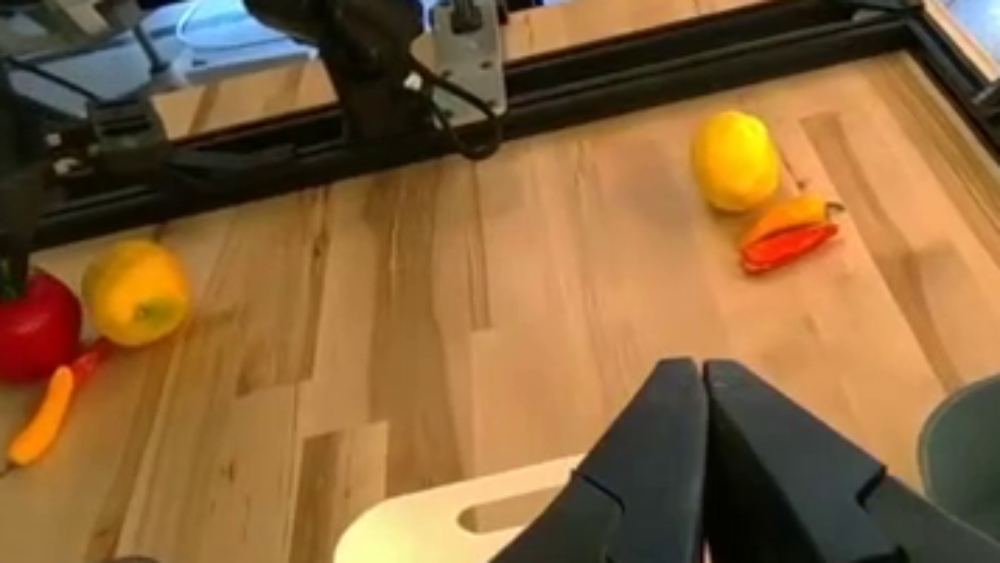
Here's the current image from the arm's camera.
Find the true width of the lemon at pixel (732, 144).
(a) 1.9 inches
(b) 0.9 inches

a

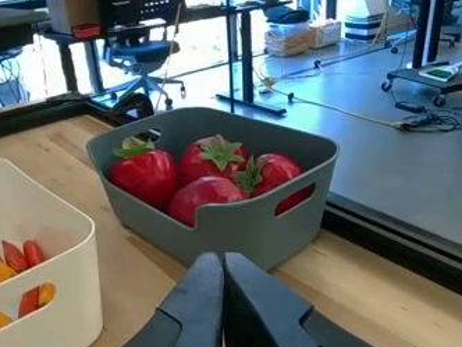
Find the true width of the blue-grey bin at pixel (240, 227).
(a) 8.3 inches
(b) 4.5 inches
(c) 15.2 inches

a

